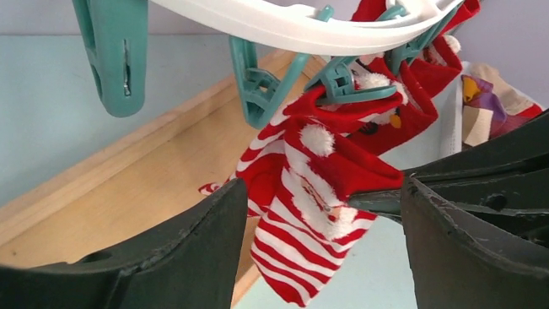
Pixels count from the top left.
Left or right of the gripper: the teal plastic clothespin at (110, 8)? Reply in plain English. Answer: With the gripper as reference, the teal plastic clothespin at (110, 8) sits to the left.
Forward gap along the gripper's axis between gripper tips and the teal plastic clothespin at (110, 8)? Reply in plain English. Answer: Projected onto the approach axis, the distance from the fingertips to the teal plastic clothespin at (110, 8) comes to 3 centimetres.
